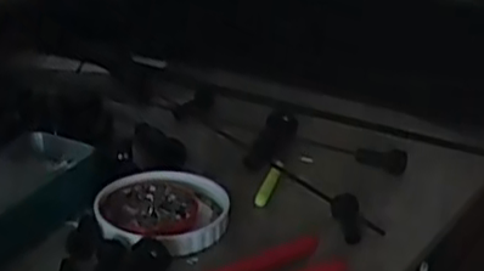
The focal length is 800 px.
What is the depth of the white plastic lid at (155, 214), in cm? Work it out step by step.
Edge pixels: (95, 196), (228, 224)
Physical size: about 9.3 cm
Size in the image = sqrt((228 - 95)^2 + (224 - 196)^2) = 136 px
Distance = focal length * physical size / size in the image = 800 * 9.3 / 136 = 54.7 cm
